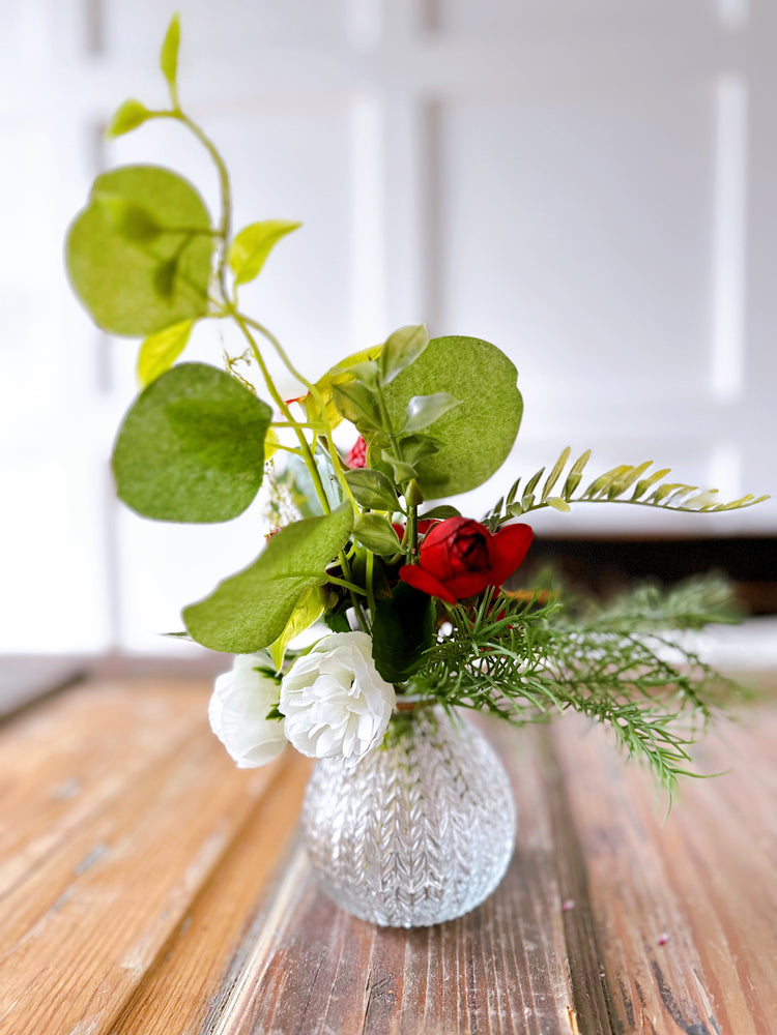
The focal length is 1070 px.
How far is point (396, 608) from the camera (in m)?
0.440
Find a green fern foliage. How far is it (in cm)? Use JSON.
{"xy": [591, 667], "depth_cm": 51.3}
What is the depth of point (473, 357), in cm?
44.0
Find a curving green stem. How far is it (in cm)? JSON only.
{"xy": [278, 347], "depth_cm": 38.7}
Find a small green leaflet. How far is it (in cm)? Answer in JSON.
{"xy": [171, 53], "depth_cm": 38.3}
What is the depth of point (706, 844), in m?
0.595
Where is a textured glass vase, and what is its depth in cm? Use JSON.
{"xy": [412, 823], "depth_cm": 48.0}
